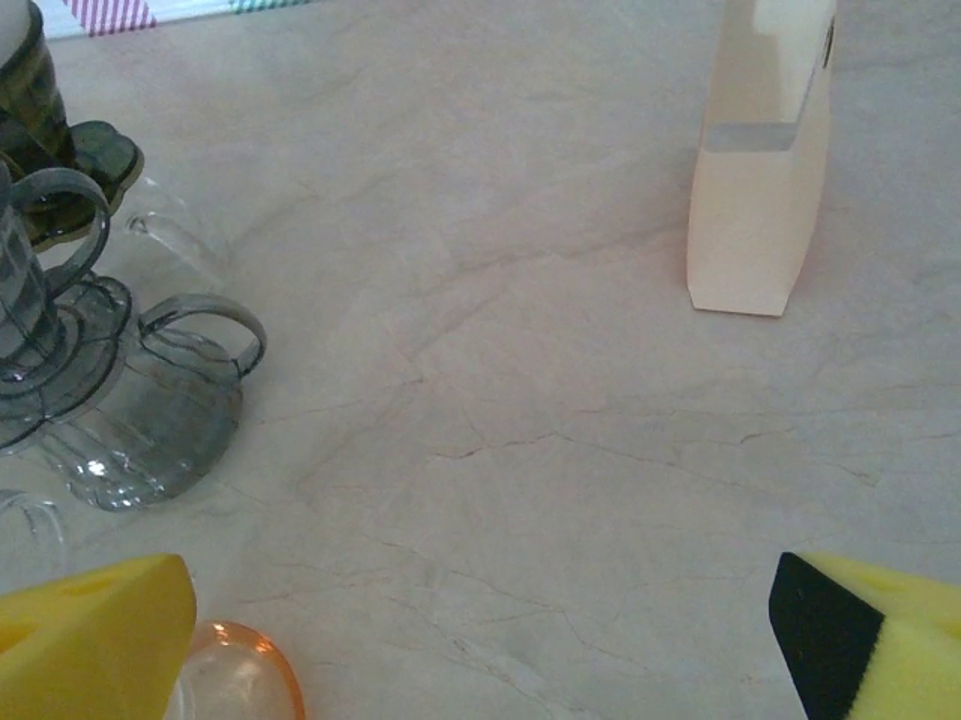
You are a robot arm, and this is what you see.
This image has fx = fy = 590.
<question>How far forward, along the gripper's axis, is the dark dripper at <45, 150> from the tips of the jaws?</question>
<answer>0.211 m</answer>
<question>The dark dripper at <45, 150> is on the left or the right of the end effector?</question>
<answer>left</answer>
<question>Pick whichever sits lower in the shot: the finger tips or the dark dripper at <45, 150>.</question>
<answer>the finger tips</answer>
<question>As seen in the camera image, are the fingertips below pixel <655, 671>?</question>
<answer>no</answer>
